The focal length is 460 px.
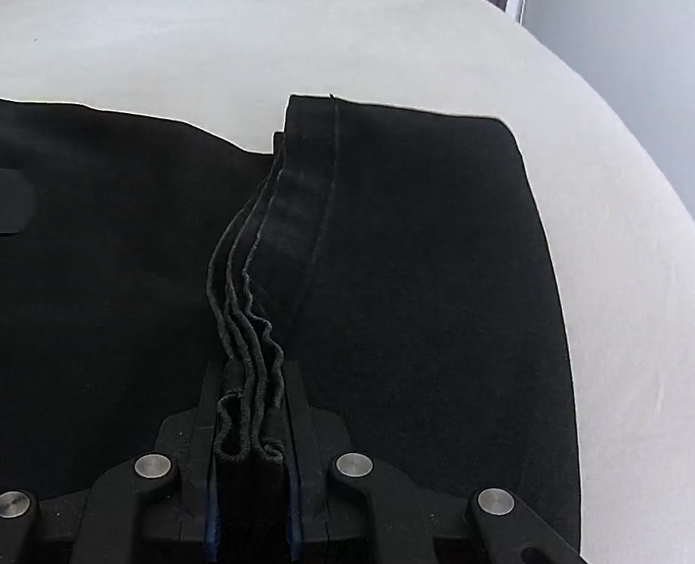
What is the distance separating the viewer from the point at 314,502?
0.072 meters

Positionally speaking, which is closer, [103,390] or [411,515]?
[411,515]

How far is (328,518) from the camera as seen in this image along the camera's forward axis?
2.72 inches

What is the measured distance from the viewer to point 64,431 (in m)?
0.103

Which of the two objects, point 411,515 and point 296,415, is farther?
point 296,415

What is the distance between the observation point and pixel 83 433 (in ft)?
0.340

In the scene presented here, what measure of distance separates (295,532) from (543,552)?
41 millimetres

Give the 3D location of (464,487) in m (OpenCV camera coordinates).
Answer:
(0.033, 0.054, 0.111)

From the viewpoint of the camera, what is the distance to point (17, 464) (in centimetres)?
9.3

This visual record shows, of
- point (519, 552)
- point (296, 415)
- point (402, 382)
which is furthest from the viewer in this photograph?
point (402, 382)

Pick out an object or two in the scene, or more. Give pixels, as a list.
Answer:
- bed (263, 28)
- stacked hems (253, 328)
- pants (112, 261)

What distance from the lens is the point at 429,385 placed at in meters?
0.129

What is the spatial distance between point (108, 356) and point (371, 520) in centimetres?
9.0

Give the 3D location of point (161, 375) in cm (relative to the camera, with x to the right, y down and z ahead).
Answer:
(-5.0, 2.6, 11.7)

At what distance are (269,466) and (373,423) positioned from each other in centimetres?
4.0

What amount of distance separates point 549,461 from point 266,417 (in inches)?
3.42

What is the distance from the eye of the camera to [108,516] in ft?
0.184

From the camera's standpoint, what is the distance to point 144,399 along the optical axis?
0.368ft
